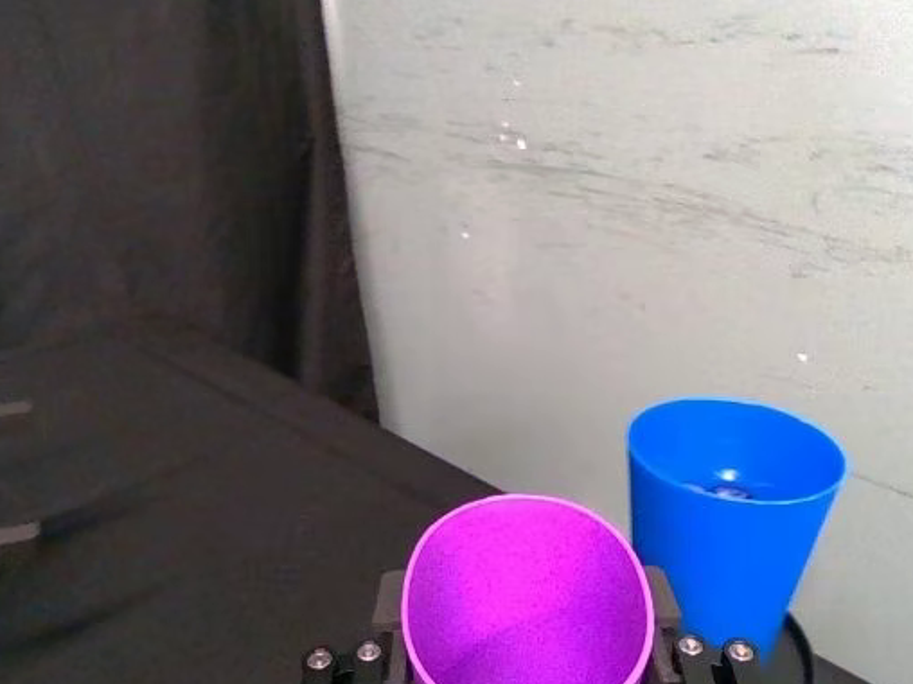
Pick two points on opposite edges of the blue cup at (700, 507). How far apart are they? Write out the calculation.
Actual size ≈ 5.3 cm
Edge pixels: (631, 479), (809, 553)
Size in pixels = √((809 - 631)² + (553 - 479)²) = 193 px
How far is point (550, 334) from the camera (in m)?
0.793
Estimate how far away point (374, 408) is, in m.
1.035
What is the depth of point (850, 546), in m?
0.616
